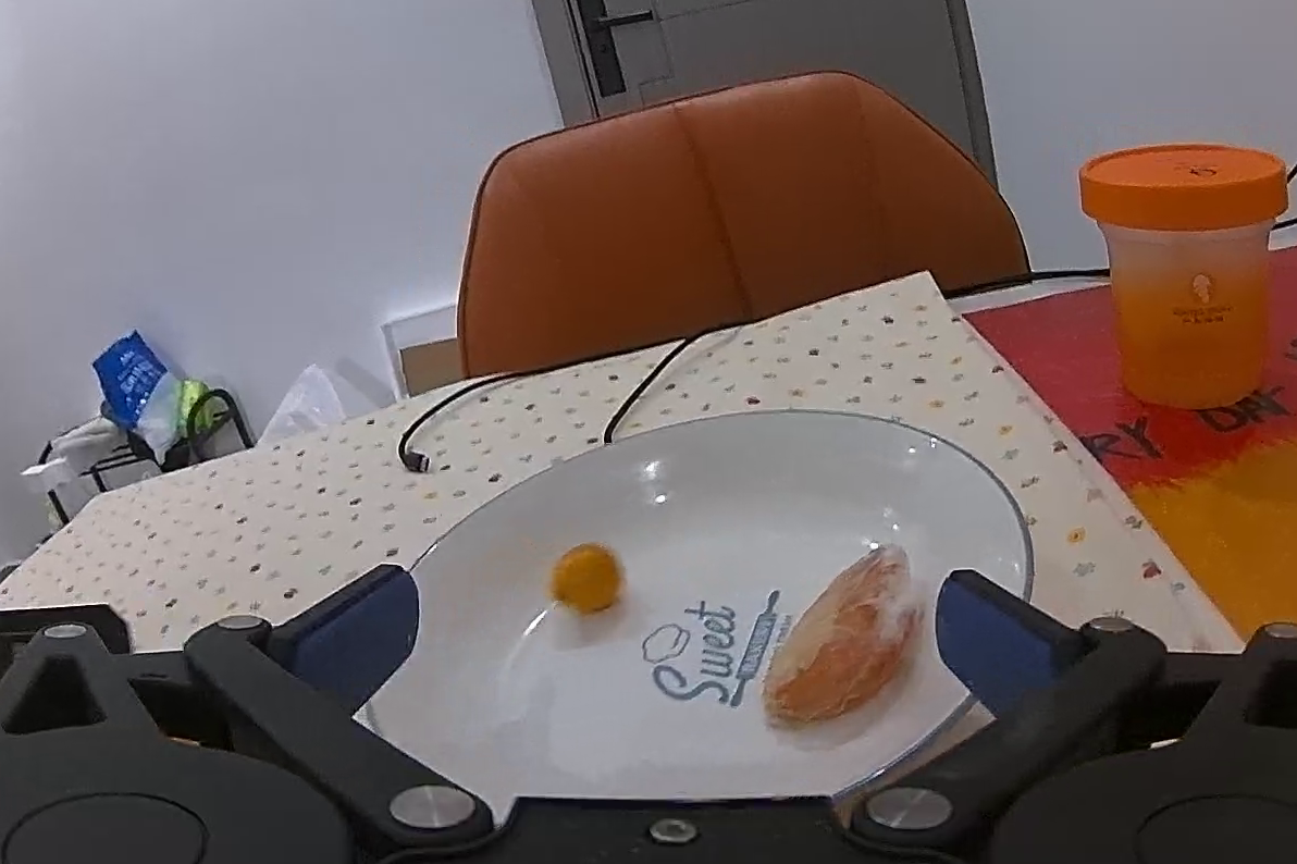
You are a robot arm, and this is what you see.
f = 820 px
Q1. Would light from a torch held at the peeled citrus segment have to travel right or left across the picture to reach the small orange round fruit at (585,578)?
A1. Left.

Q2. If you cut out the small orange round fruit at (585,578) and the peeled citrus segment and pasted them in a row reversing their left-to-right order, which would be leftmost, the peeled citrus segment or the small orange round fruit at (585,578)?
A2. The peeled citrus segment.

